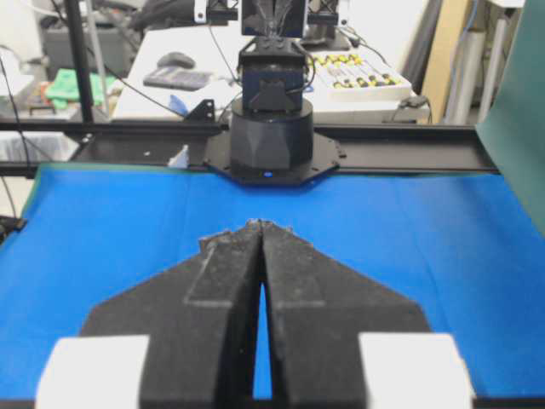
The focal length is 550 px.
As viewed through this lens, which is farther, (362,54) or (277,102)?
(362,54)

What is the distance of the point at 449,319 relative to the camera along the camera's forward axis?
55.9 cm

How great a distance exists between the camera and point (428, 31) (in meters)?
2.12

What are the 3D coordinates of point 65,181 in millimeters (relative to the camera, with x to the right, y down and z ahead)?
(-280, -42, 762)

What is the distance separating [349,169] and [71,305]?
0.44 m

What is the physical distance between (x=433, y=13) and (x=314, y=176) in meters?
1.59

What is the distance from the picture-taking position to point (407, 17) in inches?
81.83

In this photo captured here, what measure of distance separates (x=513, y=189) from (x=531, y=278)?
0.20 meters

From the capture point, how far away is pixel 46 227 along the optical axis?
66.7 cm

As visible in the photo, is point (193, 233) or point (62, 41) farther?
point (62, 41)

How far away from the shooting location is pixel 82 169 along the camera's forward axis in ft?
2.61

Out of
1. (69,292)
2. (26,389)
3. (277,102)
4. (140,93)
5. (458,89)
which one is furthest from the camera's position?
(458,89)

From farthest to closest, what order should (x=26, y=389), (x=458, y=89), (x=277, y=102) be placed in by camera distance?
(x=458, y=89)
(x=277, y=102)
(x=26, y=389)

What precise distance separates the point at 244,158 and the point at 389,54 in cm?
151.9

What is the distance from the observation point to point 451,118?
2732mm

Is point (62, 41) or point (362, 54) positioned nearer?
point (362, 54)

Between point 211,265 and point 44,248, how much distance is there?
582 millimetres

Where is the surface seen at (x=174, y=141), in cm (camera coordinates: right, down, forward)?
(-15.3, -11.6, 90.1)

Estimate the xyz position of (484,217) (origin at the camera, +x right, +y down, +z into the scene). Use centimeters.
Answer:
(28.3, 0.7, 72.9)

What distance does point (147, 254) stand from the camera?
2.067ft

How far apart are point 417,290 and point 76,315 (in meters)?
0.35

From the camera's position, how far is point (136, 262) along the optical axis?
0.62m

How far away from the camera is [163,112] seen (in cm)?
109.9
